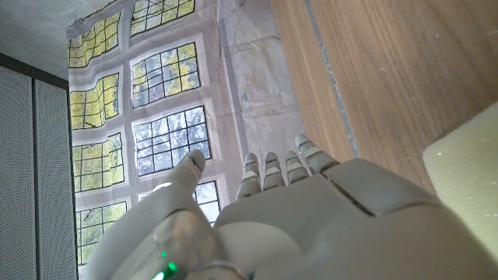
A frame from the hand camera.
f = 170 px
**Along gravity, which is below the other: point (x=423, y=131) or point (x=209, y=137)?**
Point (x=423, y=131)

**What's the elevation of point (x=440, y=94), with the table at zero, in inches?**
0.0 in

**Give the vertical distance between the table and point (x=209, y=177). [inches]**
12.6 in

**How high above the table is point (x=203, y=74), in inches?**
10.9 in

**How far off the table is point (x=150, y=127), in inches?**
19.6 in

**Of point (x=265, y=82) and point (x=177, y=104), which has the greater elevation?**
Point (x=177, y=104)

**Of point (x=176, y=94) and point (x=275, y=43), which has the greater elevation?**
Point (x=176, y=94)

